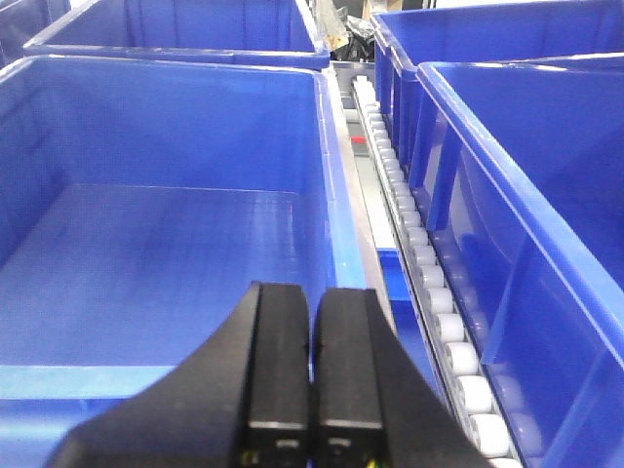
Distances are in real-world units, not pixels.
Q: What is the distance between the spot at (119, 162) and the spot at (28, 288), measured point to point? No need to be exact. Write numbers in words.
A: one hundred eighty-eight millimetres
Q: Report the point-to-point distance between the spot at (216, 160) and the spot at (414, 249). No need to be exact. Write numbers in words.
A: two hundred fifty-seven millimetres
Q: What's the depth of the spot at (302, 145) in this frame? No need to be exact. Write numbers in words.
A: five hundred seventy-four millimetres
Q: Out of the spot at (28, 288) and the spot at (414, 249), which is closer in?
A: the spot at (28, 288)
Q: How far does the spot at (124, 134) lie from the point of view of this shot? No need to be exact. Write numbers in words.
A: five hundred sixty-four millimetres
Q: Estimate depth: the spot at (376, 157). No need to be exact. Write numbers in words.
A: seven hundred forty-nine millimetres
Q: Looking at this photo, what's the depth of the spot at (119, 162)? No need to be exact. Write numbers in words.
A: five hundred eighty-one millimetres
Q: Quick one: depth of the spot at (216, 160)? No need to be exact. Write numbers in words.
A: five hundred eighty-five millimetres
